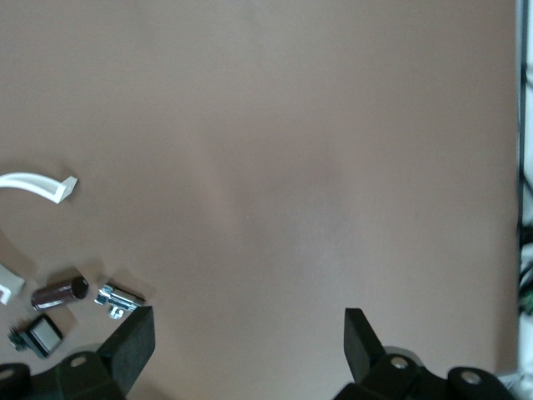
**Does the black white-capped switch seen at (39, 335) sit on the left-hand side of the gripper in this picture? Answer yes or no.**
Yes

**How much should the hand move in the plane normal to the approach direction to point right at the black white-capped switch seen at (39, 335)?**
It's 301mm to the left and 139mm down.

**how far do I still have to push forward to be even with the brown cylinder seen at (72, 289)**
232mm or so.

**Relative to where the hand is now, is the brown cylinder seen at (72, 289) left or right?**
That's left.

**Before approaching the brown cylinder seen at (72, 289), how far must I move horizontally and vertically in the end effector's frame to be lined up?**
You'd move 237mm to the left and 66mm down.

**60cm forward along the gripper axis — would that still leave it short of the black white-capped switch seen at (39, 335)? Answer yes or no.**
No

